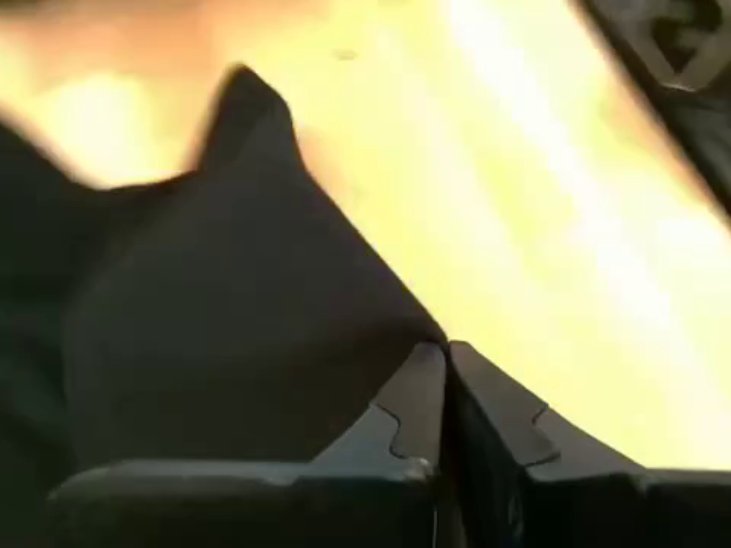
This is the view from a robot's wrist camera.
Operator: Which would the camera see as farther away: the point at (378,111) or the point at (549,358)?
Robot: point at (378,111)
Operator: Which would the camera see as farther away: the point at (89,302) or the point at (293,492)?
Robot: point at (89,302)
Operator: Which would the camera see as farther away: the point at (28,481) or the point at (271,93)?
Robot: point at (271,93)
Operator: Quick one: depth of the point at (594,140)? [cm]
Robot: 23.3
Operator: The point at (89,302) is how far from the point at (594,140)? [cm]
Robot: 23.9
